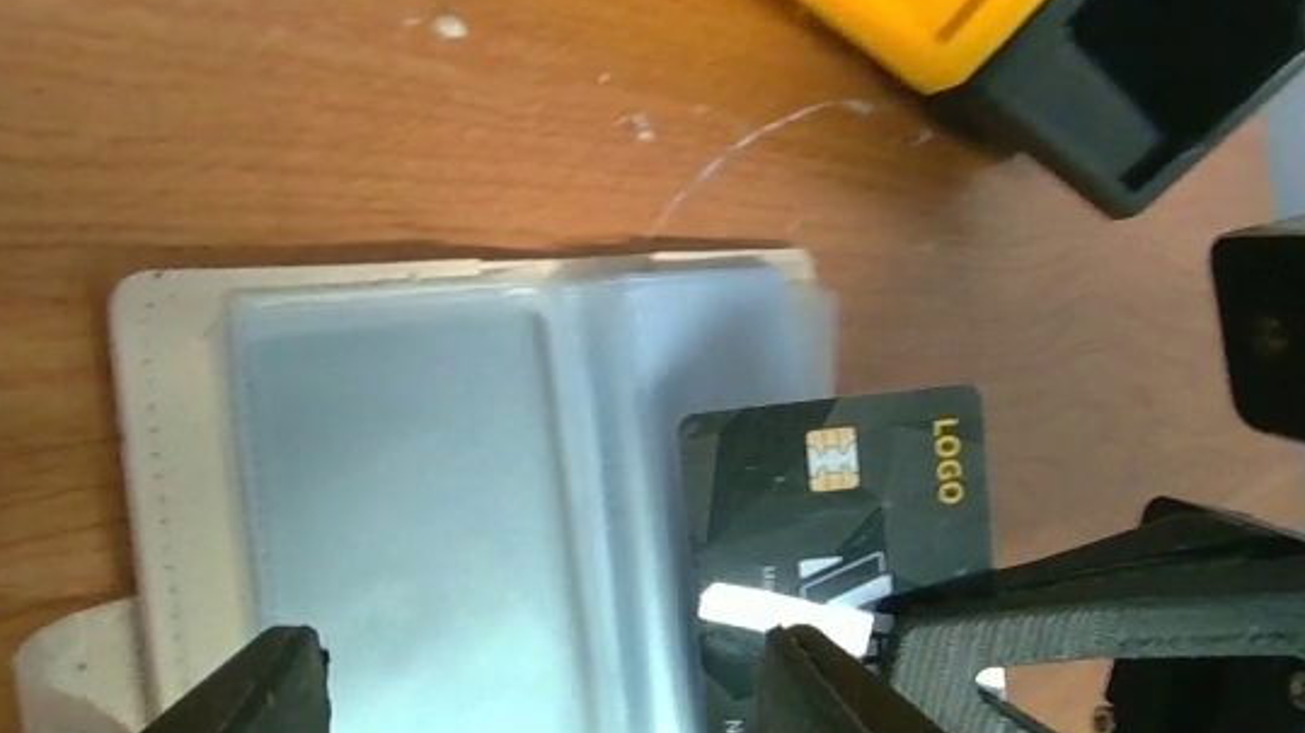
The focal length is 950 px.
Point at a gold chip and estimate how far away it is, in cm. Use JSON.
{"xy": [848, 485], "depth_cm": 16.3}
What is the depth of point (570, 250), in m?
0.179
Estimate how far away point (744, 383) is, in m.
0.195
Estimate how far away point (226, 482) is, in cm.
12.9
